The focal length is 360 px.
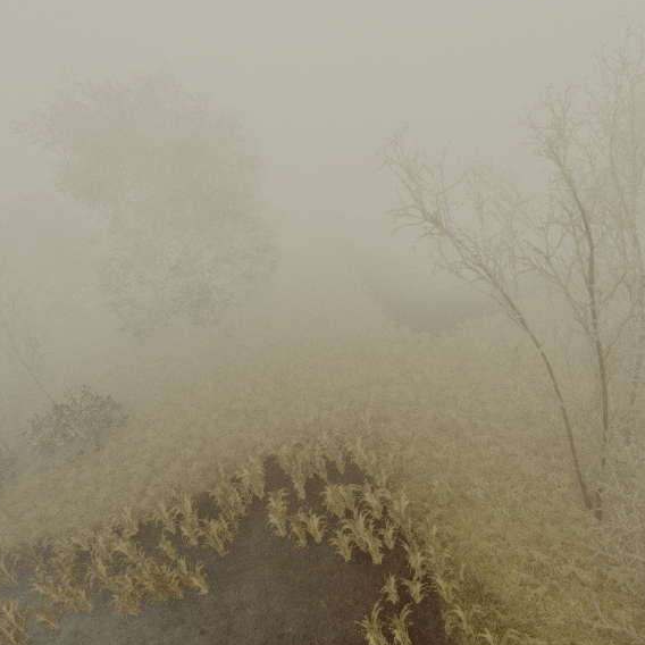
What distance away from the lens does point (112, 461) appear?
60.0 ft

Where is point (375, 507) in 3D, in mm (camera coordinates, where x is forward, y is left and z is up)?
(12719, -1776, -6275)

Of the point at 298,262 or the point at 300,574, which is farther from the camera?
the point at 298,262

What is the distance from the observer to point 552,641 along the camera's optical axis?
952 centimetres

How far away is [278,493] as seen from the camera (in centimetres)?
1340

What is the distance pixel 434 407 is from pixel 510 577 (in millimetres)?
7243

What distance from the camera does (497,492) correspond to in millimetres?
13100

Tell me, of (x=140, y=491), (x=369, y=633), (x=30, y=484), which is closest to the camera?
(x=369, y=633)

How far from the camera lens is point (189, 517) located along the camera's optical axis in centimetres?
1415

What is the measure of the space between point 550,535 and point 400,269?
24.5 m

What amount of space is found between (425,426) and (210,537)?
9.42m

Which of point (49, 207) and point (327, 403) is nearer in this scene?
point (327, 403)

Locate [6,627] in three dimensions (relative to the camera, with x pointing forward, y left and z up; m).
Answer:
(11.12, 9.72, -9.34)

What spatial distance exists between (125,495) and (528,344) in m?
20.8

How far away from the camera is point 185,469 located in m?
16.9

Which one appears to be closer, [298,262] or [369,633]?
[369,633]

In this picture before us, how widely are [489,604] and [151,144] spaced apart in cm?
3158

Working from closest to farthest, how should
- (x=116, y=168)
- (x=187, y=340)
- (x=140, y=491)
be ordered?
1. (x=140, y=491)
2. (x=116, y=168)
3. (x=187, y=340)

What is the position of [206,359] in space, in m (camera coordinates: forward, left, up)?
(26.00, 8.43, -2.62)

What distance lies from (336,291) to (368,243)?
13555mm

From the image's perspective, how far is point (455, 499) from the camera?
12865mm
